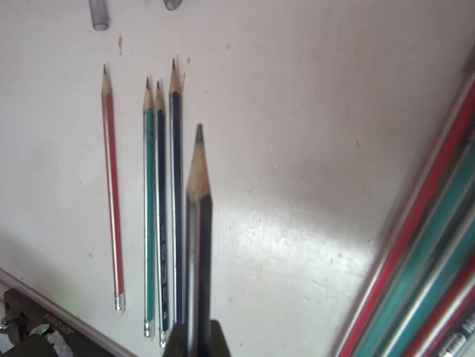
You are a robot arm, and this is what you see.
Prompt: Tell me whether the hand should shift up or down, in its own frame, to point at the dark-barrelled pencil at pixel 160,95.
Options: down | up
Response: up

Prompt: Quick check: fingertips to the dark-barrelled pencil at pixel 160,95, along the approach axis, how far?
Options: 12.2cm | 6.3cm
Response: 12.2cm

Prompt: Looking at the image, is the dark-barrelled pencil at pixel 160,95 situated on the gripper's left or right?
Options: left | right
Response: left

